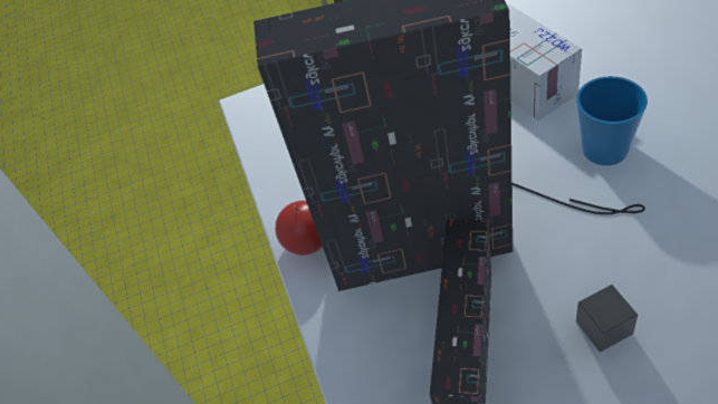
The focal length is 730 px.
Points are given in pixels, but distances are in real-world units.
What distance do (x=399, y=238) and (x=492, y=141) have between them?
0.144 meters

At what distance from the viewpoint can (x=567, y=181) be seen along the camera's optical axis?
803 mm

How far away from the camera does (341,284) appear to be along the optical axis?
75.4 centimetres

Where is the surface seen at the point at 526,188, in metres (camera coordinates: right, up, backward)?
(0.186, 0.015, -0.803)

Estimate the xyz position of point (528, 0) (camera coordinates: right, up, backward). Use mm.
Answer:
(238, 282, -1011)

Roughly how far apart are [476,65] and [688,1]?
0.555 metres

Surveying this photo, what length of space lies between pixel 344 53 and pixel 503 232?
0.942ft

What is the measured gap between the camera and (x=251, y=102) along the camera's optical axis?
3.196ft

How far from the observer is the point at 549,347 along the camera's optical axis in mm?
684

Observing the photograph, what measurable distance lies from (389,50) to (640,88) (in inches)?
14.23

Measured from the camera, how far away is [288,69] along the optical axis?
1.751ft

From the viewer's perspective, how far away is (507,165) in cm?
65.1

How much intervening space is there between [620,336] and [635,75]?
0.370 m

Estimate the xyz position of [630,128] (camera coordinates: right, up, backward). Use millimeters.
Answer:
(284, 77, -753)

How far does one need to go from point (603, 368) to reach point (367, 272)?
24.4 centimetres

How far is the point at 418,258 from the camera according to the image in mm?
739

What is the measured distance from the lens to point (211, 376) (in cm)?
173.9

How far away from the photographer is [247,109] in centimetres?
96.6
